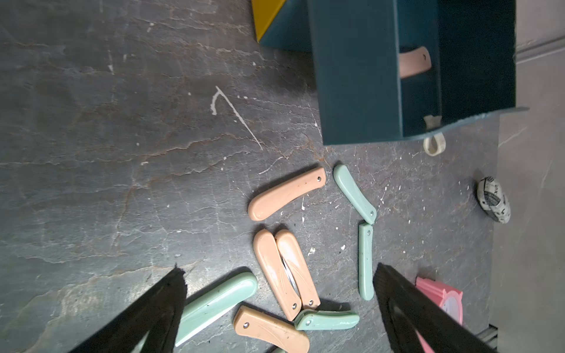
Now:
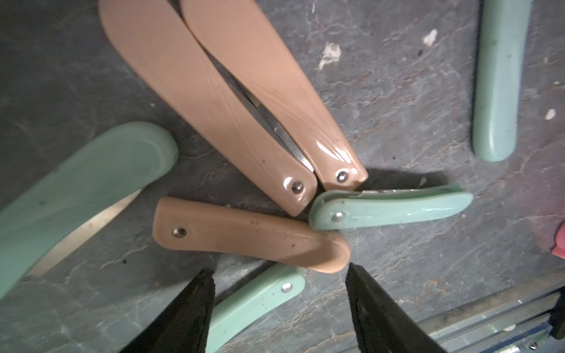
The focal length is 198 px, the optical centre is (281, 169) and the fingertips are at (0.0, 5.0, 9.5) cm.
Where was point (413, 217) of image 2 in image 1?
[336, 326]
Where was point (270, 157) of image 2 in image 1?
[288, 291]
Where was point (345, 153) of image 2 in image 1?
[313, 292]
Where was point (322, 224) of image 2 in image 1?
[301, 326]
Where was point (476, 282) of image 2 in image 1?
out of view
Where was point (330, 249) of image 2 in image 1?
[302, 342]
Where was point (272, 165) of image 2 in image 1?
[288, 295]
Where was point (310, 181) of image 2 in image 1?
[299, 303]
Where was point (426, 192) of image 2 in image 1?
[342, 313]
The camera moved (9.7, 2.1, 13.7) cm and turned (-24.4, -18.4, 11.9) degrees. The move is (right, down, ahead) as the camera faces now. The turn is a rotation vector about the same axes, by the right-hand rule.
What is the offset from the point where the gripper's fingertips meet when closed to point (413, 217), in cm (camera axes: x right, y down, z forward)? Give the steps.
Match in image 1: (336, 326)
Lens distortion: small
With the camera's turn undone = (336, 326) rotated by (24.4, 18.4, -11.9) degrees = (417, 213)
Parallax in x = 417 - 413 = 4 px, too small to triangulate
Estimated depth ~ 10.8 cm
Right of the camera = (x - centre x) * depth / focal length = (413 - 281) * 10.8 / 198 = 7.2 cm
Down from the camera = (y - centre y) * depth / focal length = (217 - 169) * 10.8 / 198 = 2.6 cm
Offset = (right, down, depth) - fingertips = (7.2, 2.6, 10.8) - (0.0, 5.0, 9.5) = (7.2, -2.4, 1.3) cm
Between the fingers? no
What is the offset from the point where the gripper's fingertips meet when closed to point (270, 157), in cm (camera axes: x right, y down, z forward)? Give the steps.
Match in image 1: (288, 291)
Lens distortion: small
With the camera's turn undone = (288, 291) rotated by (24.4, 18.4, -11.9) degrees = (365, 189)
Parallax in x = 365 - 270 = 95 px
Pixels from centre = 365 - 281 = 84 px
Depth = (focal length * move right - pixels from centre * move ahead) / parallax = (198 * 9.7 - 84 * 13.7) / 95 = (1920.6 - 1150.8) / 95 = 769.8 / 95 = 8.1 cm
Right of the camera = (x - centre x) * depth / focal length = (270 - 281) * 8.1 / 198 = -0.4 cm
Down from the camera = (y - centre y) * depth / focal length = (157 - 169) * 8.1 / 198 = -0.5 cm
Offset = (right, down, depth) - fingertips = (-0.4, -0.5, 8.1) - (0.0, 5.0, 9.5) = (-0.4, -5.5, -1.4) cm
Between the fingers? no
